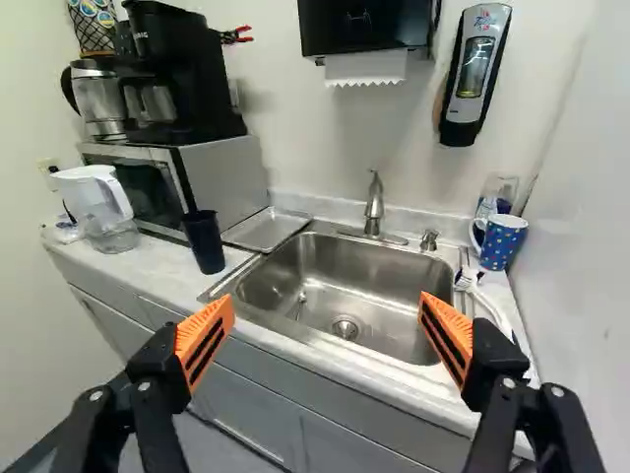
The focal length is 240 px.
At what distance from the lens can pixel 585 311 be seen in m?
0.326

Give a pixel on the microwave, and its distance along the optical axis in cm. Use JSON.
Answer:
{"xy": [218, 182], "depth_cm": 76.1}

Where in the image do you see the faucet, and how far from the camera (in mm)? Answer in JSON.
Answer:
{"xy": [374, 205], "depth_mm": 755}

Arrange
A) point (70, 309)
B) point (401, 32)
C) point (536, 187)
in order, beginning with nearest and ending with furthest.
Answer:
point (401, 32), point (536, 187), point (70, 309)

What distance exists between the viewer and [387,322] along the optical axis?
0.754 meters

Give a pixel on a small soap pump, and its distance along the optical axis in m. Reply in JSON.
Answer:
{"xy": [430, 240], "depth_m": 0.740}

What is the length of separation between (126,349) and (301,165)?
1.091 metres

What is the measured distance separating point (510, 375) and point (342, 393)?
40.4cm

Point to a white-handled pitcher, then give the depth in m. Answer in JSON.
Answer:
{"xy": [103, 211], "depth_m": 0.684}

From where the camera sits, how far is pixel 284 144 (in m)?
0.916

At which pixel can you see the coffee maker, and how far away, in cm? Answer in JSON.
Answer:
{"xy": [178, 75], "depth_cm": 64.7}

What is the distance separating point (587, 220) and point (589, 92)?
0.276 metres

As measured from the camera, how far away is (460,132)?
1.956 feet

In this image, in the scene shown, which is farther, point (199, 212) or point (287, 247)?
point (287, 247)

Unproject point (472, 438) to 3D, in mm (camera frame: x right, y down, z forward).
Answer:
(222, 289, 348)

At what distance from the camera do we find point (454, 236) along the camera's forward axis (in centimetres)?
78.7

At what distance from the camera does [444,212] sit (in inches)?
31.05

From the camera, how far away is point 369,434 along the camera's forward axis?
479 mm

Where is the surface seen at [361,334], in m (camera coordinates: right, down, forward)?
(0.114, 0.274, 0.734)

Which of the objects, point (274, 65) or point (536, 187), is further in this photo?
point (274, 65)

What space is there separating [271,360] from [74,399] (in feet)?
4.049

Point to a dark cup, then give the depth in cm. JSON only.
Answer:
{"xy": [203, 244], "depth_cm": 60.1}

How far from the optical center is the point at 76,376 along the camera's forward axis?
100.8cm
